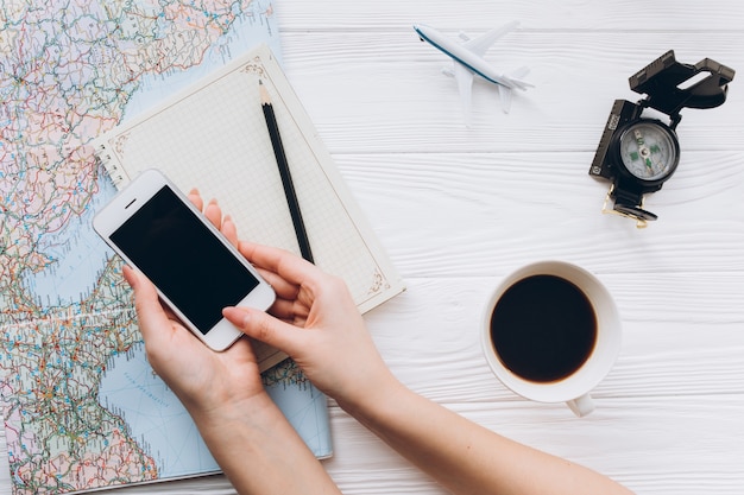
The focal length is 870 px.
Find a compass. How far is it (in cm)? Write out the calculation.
Position in the image: (653, 138)
Edge pixels: (603, 211), (705, 58)
Apparent size = sqrt((705 - 603)^2 + (211 - 58)^2) = 184 px
Actual size: about 13.7 cm
Depth = focal length * actual size / apparent size = 870 * 13.7 / 184 = 64.8 cm
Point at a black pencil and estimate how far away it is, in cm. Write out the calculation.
Position in the image: (284, 173)
Edge pixels: (260, 81), (310, 261)
Apparent size = sqrt((310 - 260)^2 + (261 - 81)^2) = 187 px
Actual size: about 13.7 cm
Depth = focal length * actual size / apparent size = 870 * 13.7 / 187 = 63.7 cm
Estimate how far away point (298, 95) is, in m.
0.656
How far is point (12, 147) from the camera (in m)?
0.645
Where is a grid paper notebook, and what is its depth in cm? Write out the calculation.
Position in the image: (251, 176)
Edge pixels: (165, 102), (403, 285)
Apparent size = sqrt((403 - 165)^2 + (285 - 102)^2) = 300 px
Actual size: about 22.2 cm
Depth = focal length * actual size / apparent size = 870 * 22.2 / 300 = 64.4 cm
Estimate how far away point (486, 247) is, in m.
0.658
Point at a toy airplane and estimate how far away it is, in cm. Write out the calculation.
Position in the image: (474, 63)
Edge pixels: (418, 24), (523, 90)
Apparent size = sqrt((523 - 418)^2 + (90 - 24)^2) = 124 px
Actual size: about 9.2 cm
Depth = focal length * actual size / apparent size = 870 * 9.2 / 124 = 64.5 cm
